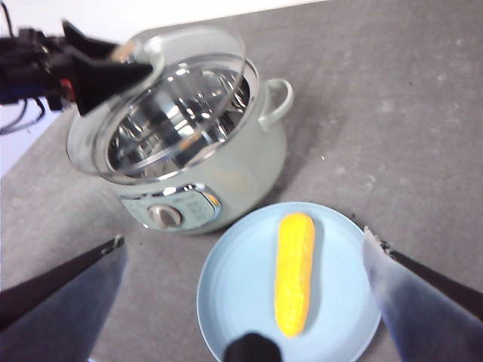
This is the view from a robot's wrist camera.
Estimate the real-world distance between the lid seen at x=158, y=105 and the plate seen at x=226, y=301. 11.7 inches
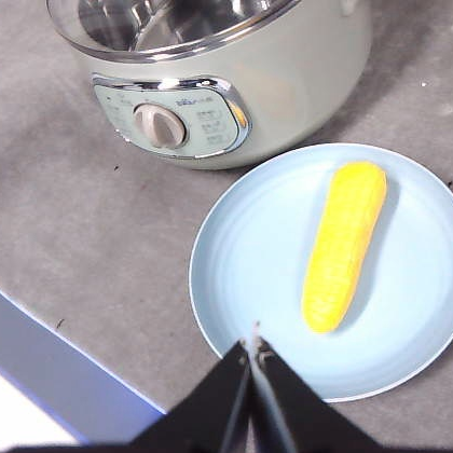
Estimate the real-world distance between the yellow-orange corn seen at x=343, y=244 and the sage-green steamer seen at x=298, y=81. 4.9 inches
